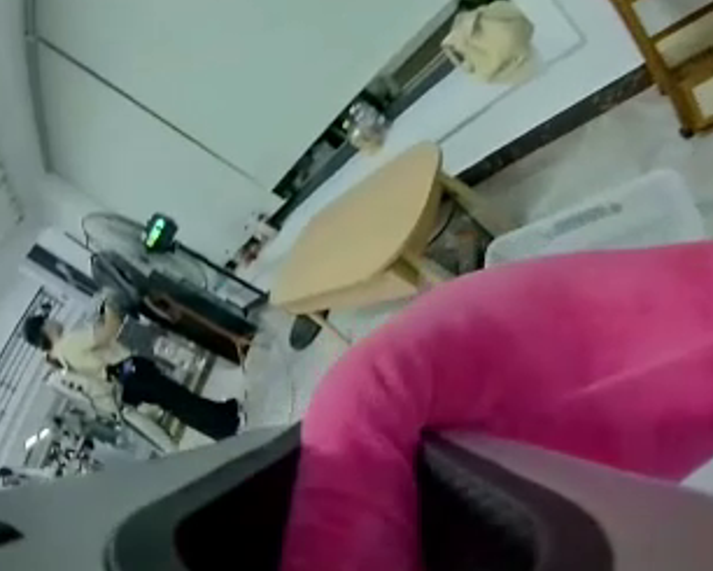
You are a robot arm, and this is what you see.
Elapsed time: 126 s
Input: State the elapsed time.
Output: 126 s
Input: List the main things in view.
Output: Pink soft item, gripper, wooden table, clear plastic container, fan, person
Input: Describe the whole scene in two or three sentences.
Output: The view is tilted, with a bright pink, soft-looking item between the dark gripper jaws in the foreground. Behind it are a light wooden table, a clear plastic container and a pale wall. On the left, a person in a light top and dark trousers stands near a large fan and some equipment.
Input: Hey, which is nearer the camera, point <602, 108> or the point at <611, 224>?
Output: The point at <611, 224>.
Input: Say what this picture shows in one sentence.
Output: A gripper holds a soft pink item in a tilted view of a room with a wooden table, a fan and a person in the background.
